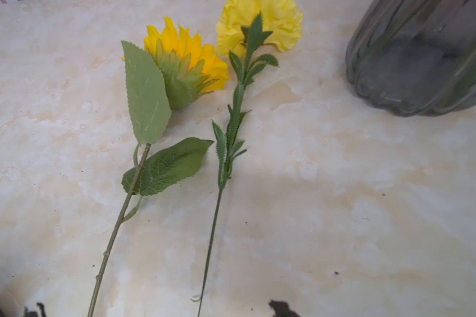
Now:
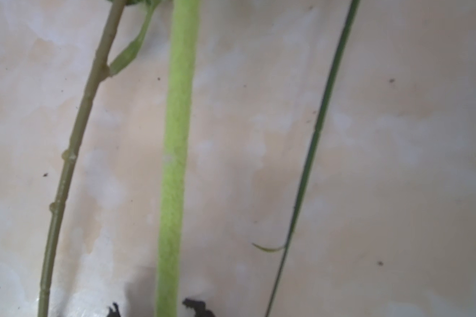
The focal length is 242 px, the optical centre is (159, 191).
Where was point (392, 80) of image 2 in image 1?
[247, 222]
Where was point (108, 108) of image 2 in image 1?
[125, 233]
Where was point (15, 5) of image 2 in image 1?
[87, 189]
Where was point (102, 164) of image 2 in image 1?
[120, 260]
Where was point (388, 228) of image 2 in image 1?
[254, 290]
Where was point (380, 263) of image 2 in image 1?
[253, 309]
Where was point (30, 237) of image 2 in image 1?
[82, 299]
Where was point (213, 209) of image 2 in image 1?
[172, 282]
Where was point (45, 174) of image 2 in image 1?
[93, 265]
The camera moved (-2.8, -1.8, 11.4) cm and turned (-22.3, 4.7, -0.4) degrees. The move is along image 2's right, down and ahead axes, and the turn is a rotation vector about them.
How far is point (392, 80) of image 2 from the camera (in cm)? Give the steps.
In image 1: (247, 222)
Lens distortion: small, but non-square pixels can throw off triangulation
Depth: about 8.7 cm
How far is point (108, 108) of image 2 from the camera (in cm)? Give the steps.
In image 1: (125, 233)
Lens distortion: small, but non-square pixels can throw off triangulation
Depth: about 10.4 cm
